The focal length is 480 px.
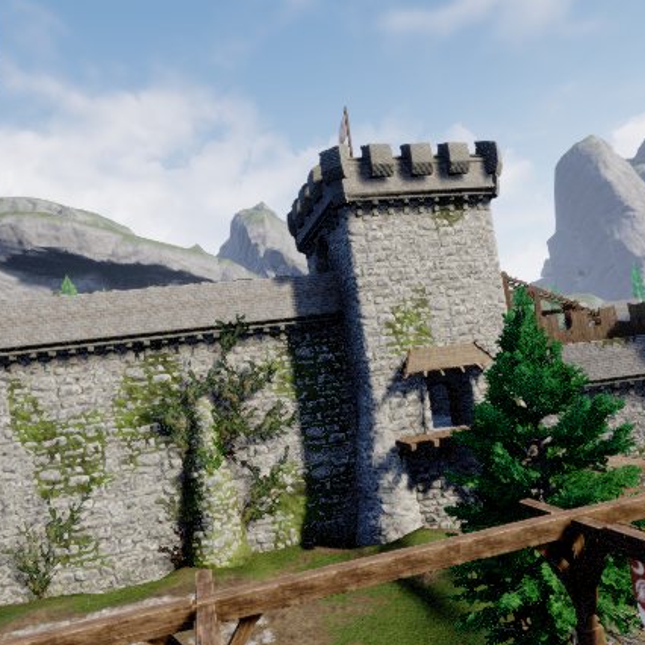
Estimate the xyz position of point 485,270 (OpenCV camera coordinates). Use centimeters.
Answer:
(1005, -317, 3085)

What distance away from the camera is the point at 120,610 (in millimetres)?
21525

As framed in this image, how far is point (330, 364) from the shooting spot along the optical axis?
3051 cm

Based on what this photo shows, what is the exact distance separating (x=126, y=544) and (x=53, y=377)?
10.1 meters

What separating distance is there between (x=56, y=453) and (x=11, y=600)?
785cm

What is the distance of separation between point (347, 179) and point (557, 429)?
21.3 metres

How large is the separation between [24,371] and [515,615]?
2593 centimetres

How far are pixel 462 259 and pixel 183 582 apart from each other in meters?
24.2

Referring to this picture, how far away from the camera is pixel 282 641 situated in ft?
61.2

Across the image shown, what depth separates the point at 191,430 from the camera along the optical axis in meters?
27.6

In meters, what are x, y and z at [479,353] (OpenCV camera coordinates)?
(9.34, 1.93, 29.44)

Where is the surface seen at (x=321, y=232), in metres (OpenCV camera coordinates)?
(-0.14, -6.01, 33.20)

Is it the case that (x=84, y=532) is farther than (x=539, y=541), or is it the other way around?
(x=84, y=532)

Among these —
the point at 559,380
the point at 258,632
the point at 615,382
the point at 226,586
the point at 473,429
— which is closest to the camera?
the point at 559,380

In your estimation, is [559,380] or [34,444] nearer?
[559,380]

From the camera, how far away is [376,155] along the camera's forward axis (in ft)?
94.5

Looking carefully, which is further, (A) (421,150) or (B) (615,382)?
(B) (615,382)

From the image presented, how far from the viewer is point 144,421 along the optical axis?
89.1ft

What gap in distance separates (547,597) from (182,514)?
21.9 metres

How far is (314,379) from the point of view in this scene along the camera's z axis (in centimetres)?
3010

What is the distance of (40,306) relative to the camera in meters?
26.2

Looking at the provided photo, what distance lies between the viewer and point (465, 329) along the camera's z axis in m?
29.9

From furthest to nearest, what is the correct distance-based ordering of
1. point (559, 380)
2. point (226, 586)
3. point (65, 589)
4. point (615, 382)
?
point (615, 382), point (65, 589), point (226, 586), point (559, 380)
